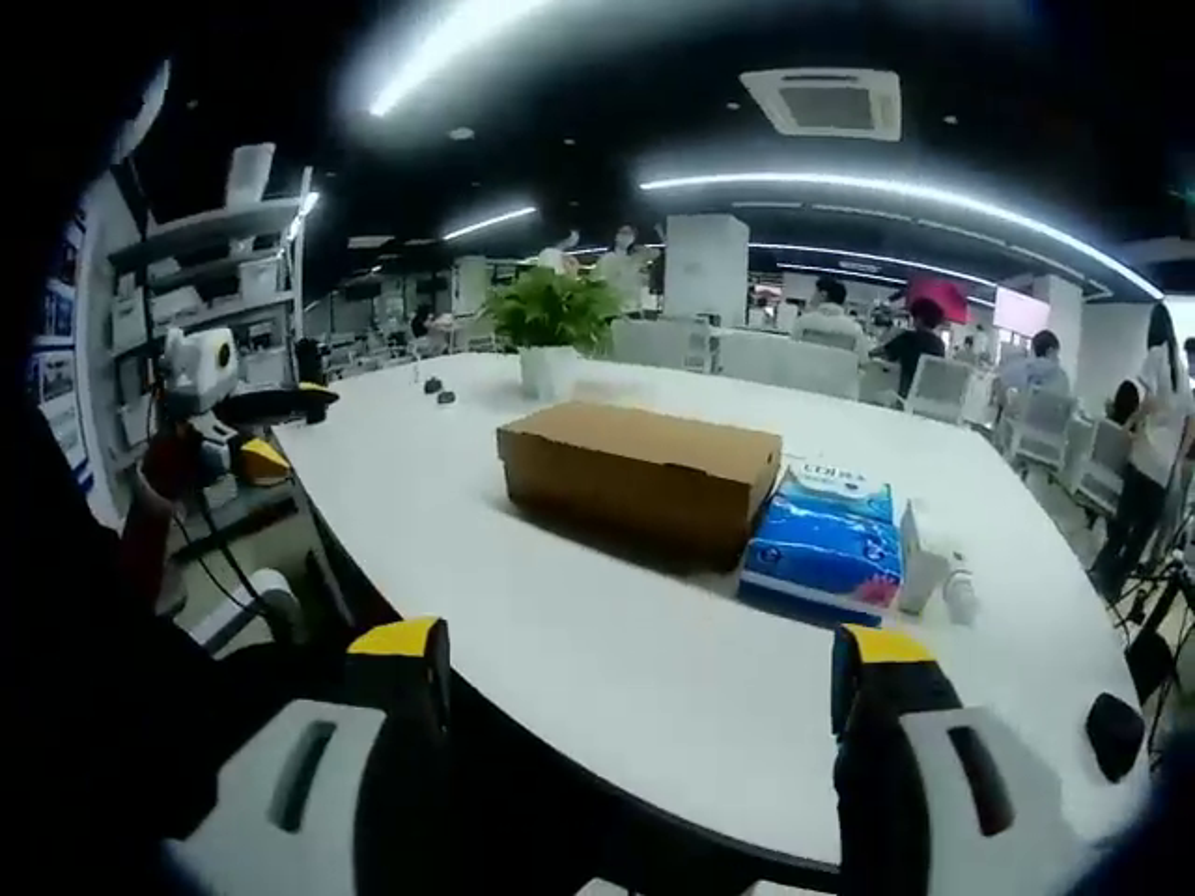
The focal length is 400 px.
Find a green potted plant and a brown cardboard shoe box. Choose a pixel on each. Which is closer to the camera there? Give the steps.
Green potted plant: pixel (549, 316), depth ≈ 88.6 cm
Brown cardboard shoe box: pixel (674, 484), depth ≈ 36.1 cm
Comparison: 36.1 < 88.6
Closer: brown cardboard shoe box
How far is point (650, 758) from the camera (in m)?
0.190
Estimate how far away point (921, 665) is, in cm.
7.0
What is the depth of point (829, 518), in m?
0.326
